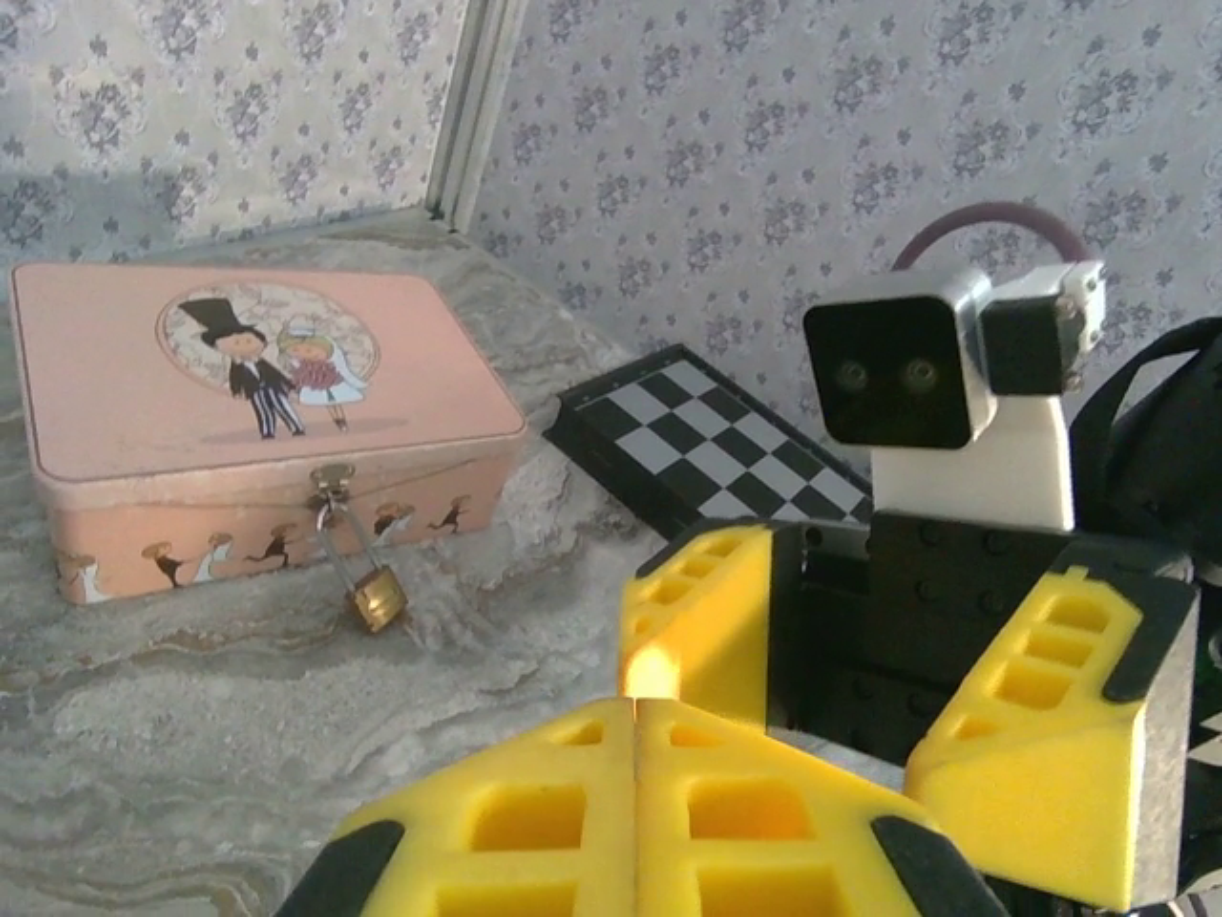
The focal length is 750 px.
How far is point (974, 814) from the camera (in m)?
0.116
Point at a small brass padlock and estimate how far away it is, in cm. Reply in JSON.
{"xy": [375, 597], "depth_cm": 40.5}
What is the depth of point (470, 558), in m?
0.474
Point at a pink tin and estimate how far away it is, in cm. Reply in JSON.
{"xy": [188, 392], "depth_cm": 37.5}
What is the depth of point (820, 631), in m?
0.215
